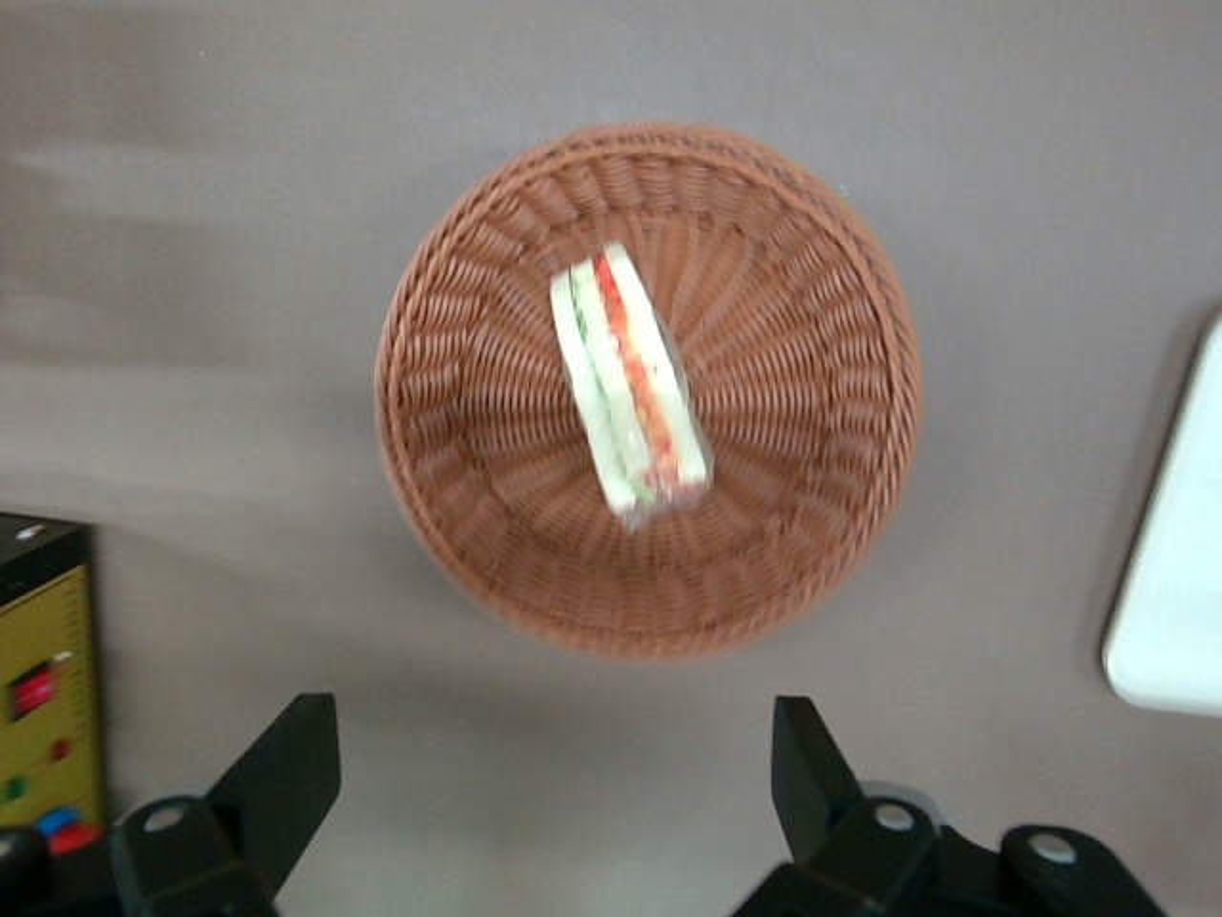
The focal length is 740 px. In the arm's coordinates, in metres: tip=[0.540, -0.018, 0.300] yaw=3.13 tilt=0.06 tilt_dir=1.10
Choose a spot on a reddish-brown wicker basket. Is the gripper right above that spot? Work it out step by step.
Reddish-brown wicker basket: at (461, 480)
Going straight down, the gripper lands at: (598, 497)
Offset right in the picture ≈ -0.087 m
Offset up in the picture ≈ -0.018 m (measured in the arm's xy plane; from this camera angle, the point appears above the landing spot)
Picture right, in the arm's axes = (cos(yaw), sin(yaw)) = (cos(3.13), sin(3.13)) = (-1.000, 0.012)
Picture up, in the arm's axes = (-sin(yaw), cos(yaw)) = (-0.012, -1.000)
Move = offset right × picture right + offset up × picture up = -0.087 × (-1.000, 0.012) + (-0.018) × (-0.012, -1.000) = (0.087, 0.017) m
New position = tip + move = (0.540, -0.018) + (0.087, 0.017) = (0.627, -0.001) m
Length of the move = √(0.087² + 0.017²) = 0.089 m
Lined up (within 0.02 m)? 0.089 ≥ 0.02, so no
